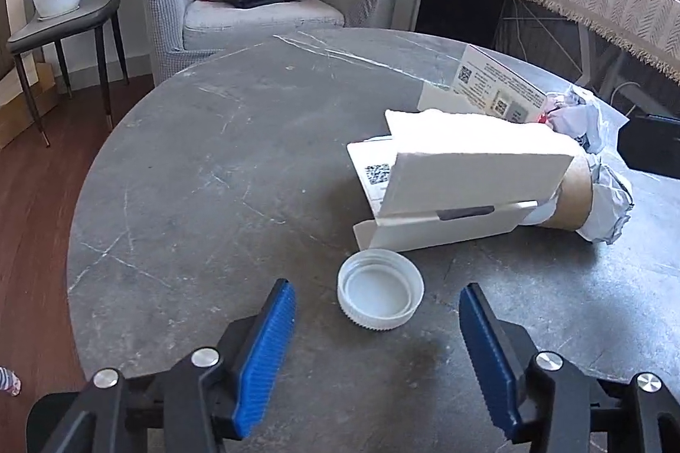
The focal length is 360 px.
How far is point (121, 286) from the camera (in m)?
0.115
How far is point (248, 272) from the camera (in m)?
0.133
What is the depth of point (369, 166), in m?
0.141
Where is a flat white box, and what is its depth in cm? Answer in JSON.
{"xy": [475, 172], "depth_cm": 12.1}
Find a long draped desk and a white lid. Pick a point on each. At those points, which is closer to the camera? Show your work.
Long draped desk: at (617, 1), depth ≈ 65.7 cm
White lid: at (381, 297), depth ≈ 12.9 cm
Depths: 12.9 < 65.7
Closer to the camera: white lid
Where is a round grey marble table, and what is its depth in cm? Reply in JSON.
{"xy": [203, 190], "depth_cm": 16.2}
